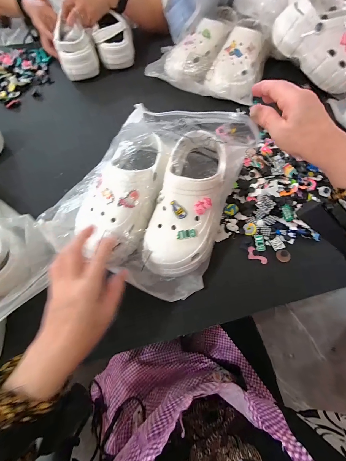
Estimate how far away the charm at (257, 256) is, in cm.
38.4
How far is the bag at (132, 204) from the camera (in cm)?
35.8
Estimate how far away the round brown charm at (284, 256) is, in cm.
38.5
